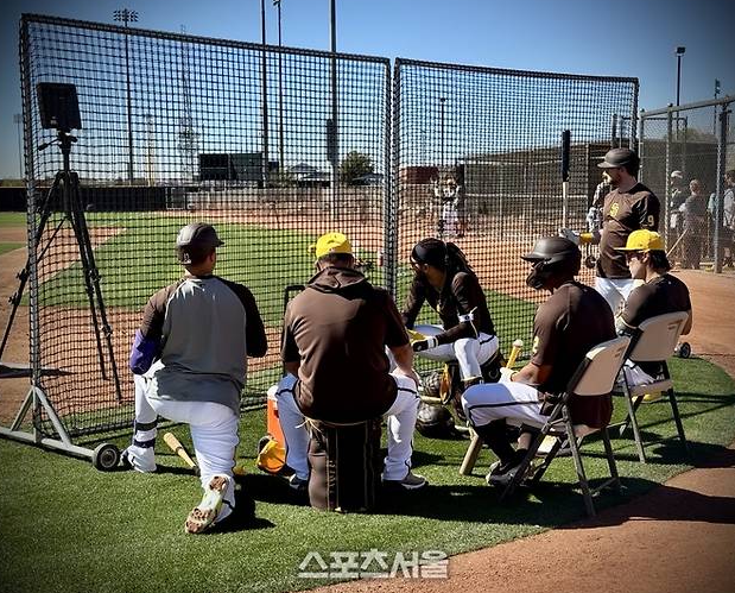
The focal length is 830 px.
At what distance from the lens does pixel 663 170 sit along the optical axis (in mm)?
18608

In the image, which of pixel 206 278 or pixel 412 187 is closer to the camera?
pixel 206 278

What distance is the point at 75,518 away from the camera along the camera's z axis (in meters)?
5.18

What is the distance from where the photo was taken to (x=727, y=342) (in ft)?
35.2

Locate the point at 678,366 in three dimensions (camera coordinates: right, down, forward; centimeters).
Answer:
(354, 80, 938)

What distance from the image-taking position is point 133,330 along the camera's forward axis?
1131 cm

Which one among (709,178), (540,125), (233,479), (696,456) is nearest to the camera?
(233,479)

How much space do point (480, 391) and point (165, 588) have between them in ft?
7.96

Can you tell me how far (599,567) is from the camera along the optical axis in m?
4.50

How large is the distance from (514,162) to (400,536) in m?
6.04

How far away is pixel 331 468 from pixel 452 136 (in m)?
4.70

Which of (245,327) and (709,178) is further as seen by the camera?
(709,178)

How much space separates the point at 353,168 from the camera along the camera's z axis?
8.83 meters

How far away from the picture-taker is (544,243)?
5441 mm

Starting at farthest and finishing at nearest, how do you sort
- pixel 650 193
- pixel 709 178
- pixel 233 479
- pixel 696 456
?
pixel 709 178, pixel 650 193, pixel 696 456, pixel 233 479

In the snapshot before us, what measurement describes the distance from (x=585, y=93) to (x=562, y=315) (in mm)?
5326

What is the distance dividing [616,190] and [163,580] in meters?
5.79

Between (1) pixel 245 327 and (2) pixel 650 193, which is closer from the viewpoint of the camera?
(1) pixel 245 327

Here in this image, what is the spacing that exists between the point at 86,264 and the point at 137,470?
2066mm

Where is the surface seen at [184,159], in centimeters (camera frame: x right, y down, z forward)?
(-162, -121, 735)

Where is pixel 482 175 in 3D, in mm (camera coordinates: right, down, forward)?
(1380, -1452, 9906)

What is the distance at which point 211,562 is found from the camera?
4.52 m

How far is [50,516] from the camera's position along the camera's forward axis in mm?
5221
